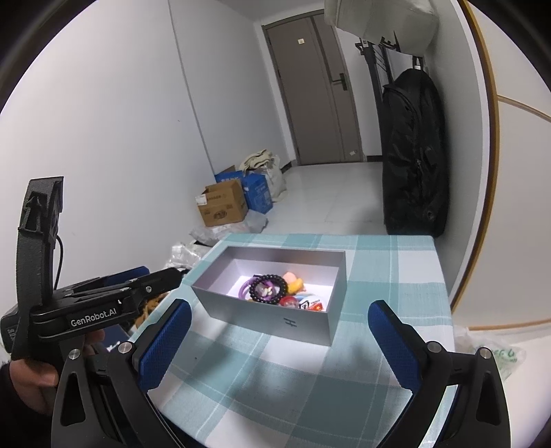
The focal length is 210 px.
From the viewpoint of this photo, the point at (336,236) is 39.2 cm away.
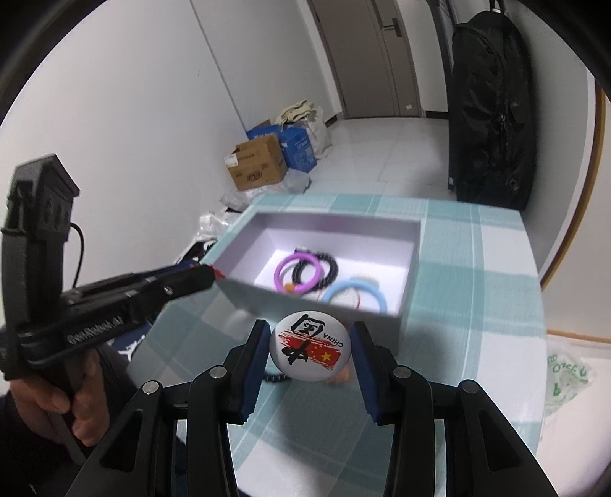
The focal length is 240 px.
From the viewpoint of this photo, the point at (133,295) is 9.3 cm away.
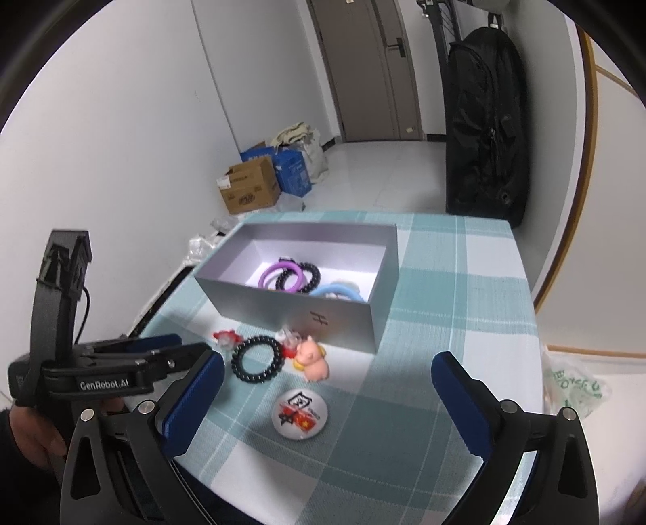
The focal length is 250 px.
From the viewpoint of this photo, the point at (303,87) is 167.0 cm away.
